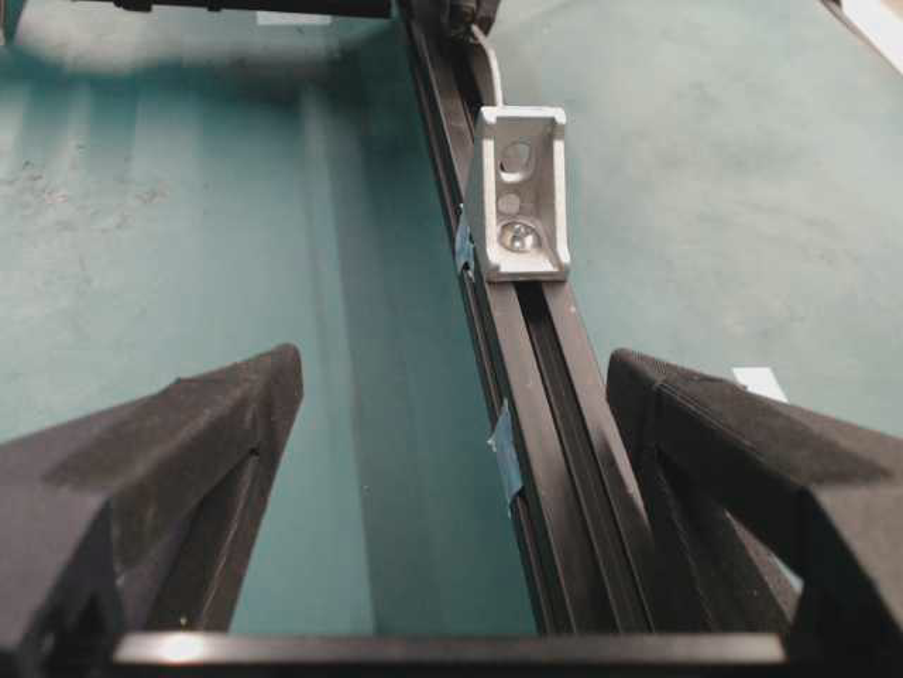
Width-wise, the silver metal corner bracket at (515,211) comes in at 2.3 cm.
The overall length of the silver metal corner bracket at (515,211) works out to 3.8 cm.
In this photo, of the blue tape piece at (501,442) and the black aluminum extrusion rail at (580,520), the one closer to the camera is the black aluminum extrusion rail.
